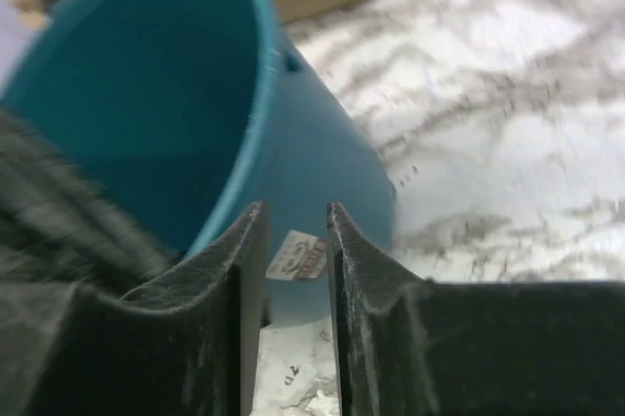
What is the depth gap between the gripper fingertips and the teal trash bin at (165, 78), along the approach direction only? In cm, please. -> 21.0 cm.
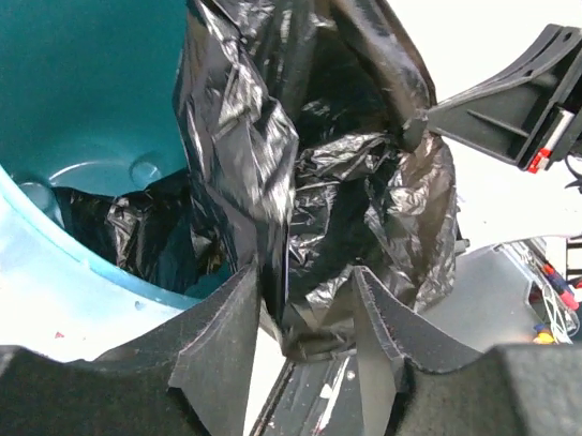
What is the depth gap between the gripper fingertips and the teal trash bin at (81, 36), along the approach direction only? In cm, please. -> 20.5 cm.
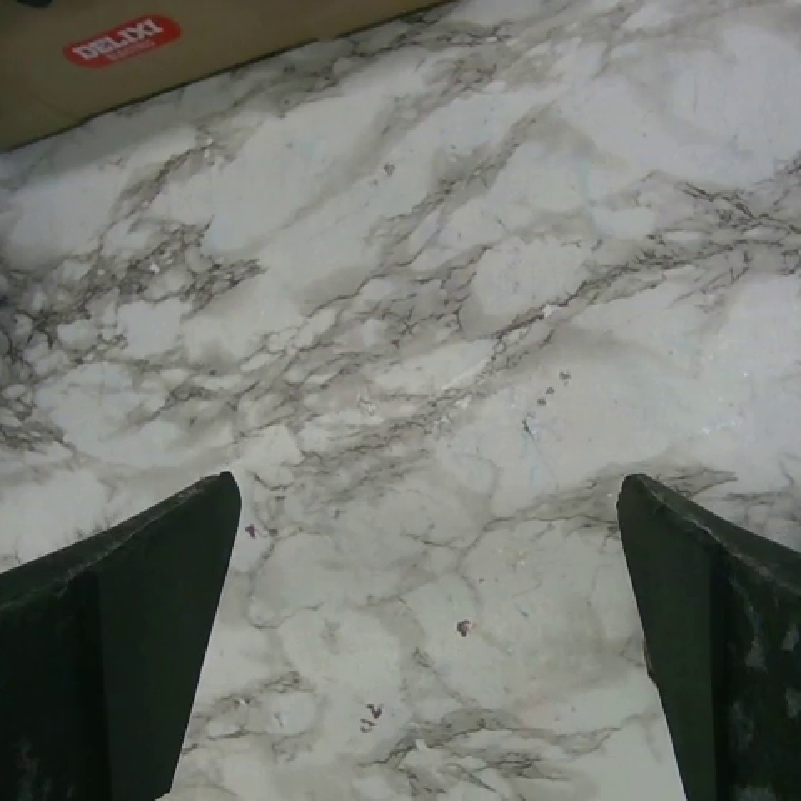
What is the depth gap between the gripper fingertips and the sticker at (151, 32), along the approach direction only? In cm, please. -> 33.0 cm.
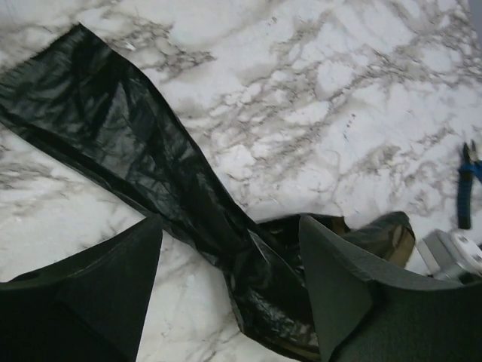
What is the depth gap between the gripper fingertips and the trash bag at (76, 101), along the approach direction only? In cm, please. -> 15.2 cm.
